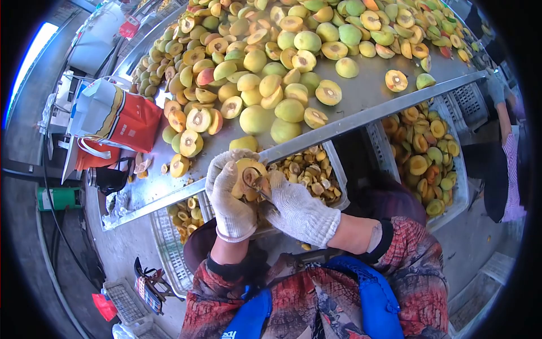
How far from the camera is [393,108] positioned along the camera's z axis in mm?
268

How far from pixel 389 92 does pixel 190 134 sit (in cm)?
51.9

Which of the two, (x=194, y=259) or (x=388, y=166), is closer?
(x=194, y=259)

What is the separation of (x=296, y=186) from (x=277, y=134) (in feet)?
0.467

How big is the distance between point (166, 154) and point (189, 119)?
0.172 metres

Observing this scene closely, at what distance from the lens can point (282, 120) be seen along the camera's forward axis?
34.2 centimetres

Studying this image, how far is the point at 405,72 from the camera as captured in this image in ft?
0.990

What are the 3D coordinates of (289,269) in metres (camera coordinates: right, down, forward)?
(0.055, 0.250, 0.371)

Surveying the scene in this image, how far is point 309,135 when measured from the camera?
31.0 cm

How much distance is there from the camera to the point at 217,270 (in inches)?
9.53

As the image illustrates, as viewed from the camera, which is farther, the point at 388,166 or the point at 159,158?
the point at 159,158

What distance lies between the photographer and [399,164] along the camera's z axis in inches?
17.87

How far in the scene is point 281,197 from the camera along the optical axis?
0.770 ft

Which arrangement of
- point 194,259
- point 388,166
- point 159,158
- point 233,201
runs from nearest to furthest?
point 233,201 < point 194,259 < point 388,166 < point 159,158

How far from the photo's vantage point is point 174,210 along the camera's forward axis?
76.8 centimetres

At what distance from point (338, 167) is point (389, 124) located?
251 millimetres

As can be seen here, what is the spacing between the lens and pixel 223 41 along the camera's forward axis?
40.8 cm

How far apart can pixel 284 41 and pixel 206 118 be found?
0.921 ft

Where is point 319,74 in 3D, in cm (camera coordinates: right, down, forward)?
(13.8, -24.4, 38.8)

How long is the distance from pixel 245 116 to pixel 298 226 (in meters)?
0.260

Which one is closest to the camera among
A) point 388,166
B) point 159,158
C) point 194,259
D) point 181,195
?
point 194,259

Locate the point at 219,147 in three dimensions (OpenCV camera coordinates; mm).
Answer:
(-120, -51, 425)
